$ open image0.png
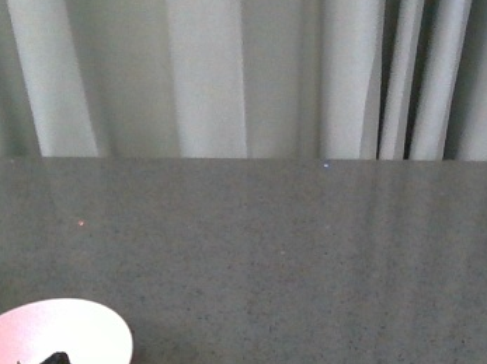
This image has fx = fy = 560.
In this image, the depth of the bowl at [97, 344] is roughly 40.0 centimetres.
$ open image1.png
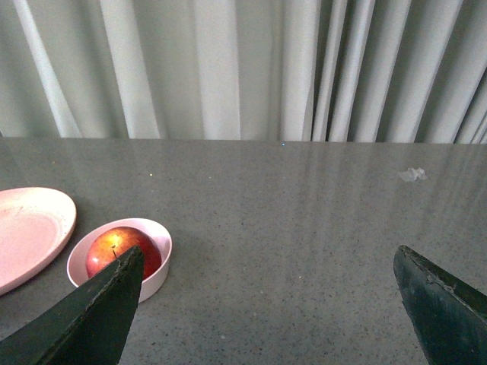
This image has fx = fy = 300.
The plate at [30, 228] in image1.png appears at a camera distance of 45.6 centimetres.
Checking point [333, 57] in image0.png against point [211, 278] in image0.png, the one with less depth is point [211, 278] in image0.png.
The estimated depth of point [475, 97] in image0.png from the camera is 66.9 centimetres.
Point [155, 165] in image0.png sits 73.4 centimetres from the camera.
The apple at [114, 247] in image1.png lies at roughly 31.9 centimetres from the camera.
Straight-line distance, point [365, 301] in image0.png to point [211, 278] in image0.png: 13.8 centimetres.
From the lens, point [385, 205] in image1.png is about 50.4 centimetres away.
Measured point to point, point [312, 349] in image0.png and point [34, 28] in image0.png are 49.0 centimetres apart.
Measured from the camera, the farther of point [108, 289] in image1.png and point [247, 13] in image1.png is point [247, 13] in image1.png.
